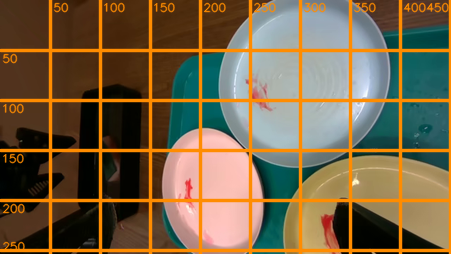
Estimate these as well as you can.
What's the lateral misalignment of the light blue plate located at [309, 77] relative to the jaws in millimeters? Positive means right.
+95
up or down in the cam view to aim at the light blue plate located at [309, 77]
up
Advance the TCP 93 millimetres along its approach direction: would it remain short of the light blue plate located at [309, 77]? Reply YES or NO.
YES
